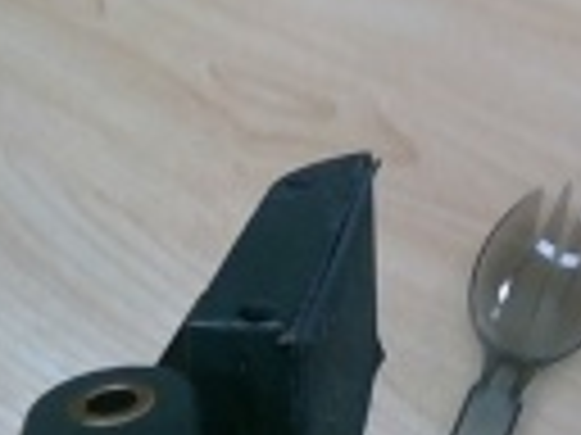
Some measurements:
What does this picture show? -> A dark gripper-like part reaches over a light wood-grain surface, with a translucent grey spork lying at the right.
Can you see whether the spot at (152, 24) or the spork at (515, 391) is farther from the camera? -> The spot at (152, 24).
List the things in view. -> A translucent grey spork, a dark gripper-like part with a brass-coloured ring, and a wood-grain surface.
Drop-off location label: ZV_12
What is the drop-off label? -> It's ZV_12.
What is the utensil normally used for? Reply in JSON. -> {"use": "scooping and spearing food"}
